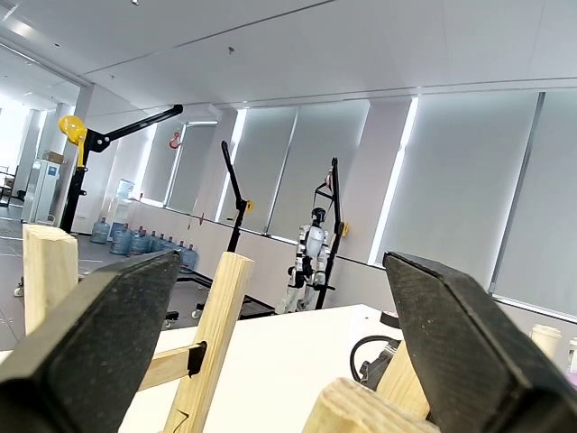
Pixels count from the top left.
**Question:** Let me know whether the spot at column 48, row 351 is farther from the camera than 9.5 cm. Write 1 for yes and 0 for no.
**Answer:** 0

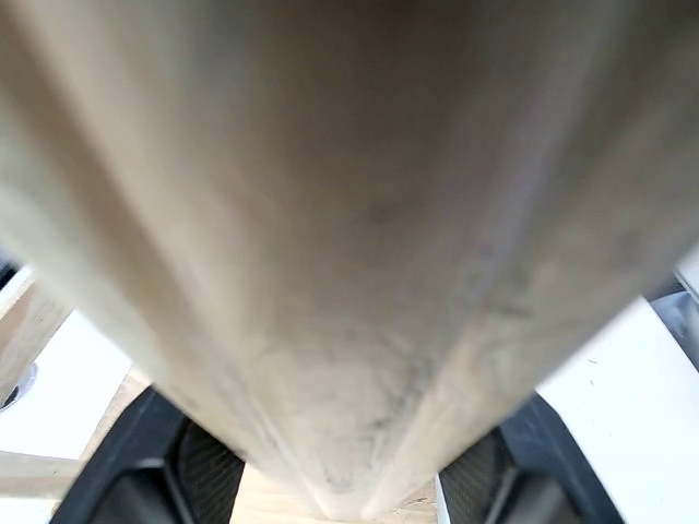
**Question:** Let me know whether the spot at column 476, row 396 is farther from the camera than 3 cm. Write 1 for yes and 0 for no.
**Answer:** 1

